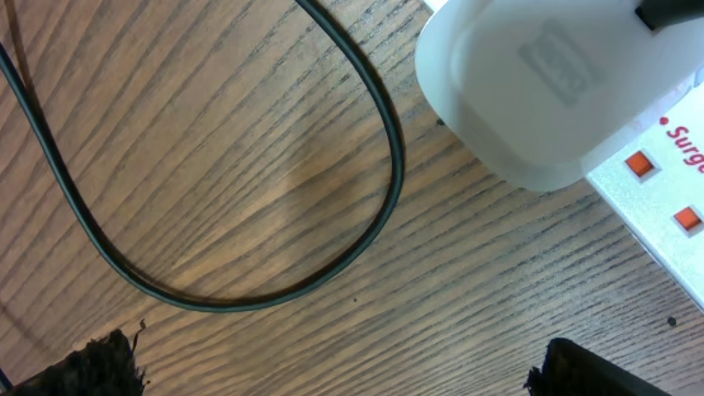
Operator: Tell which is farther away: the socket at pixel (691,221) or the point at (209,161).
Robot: point at (209,161)
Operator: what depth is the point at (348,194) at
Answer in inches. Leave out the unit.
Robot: 6.5
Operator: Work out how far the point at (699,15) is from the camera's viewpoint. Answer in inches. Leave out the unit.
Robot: 2.7
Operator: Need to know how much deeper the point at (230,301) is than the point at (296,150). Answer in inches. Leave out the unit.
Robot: 1.2
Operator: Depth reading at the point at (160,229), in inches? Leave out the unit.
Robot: 7.4
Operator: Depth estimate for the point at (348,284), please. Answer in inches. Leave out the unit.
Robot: 7.0
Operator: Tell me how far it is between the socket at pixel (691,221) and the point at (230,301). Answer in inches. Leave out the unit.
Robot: 7.0
